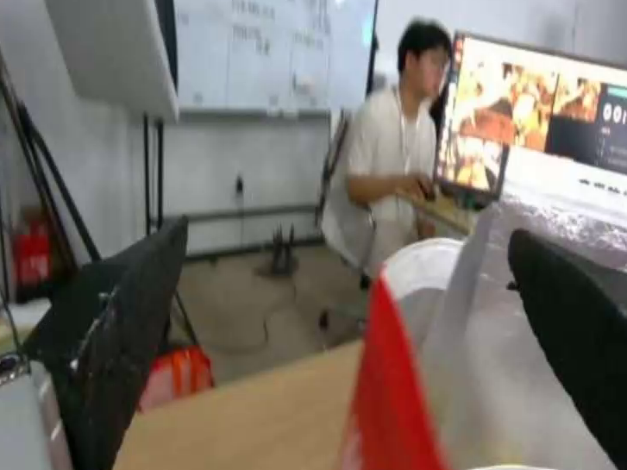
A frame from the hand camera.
The camera depth at the surface at (x=260, y=266) is 294 cm.
The surface at (x=168, y=111) lies at a distance from the surface at (x=586, y=7) of about 422 cm.
Out of the surface at (x=557, y=84) and the surface at (x=446, y=18), the one further from the camera is the surface at (x=446, y=18).
The range from the camera to the surface at (x=274, y=206) is 307 cm.
In this image, the depth of the surface at (x=168, y=111) is roughly 143 cm.
Seen from the camera, the surface at (x=586, y=7) lies at a depth of 396 cm.
The surface at (x=197, y=297) sits 246 cm from the camera.
